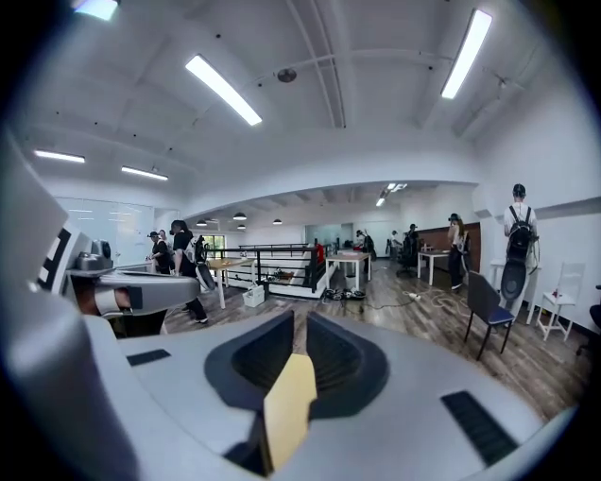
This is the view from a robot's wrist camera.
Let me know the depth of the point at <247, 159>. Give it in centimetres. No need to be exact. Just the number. 325
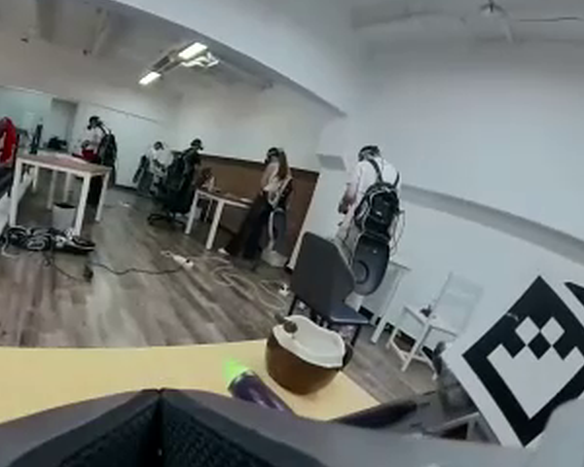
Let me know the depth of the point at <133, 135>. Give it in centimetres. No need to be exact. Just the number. 501
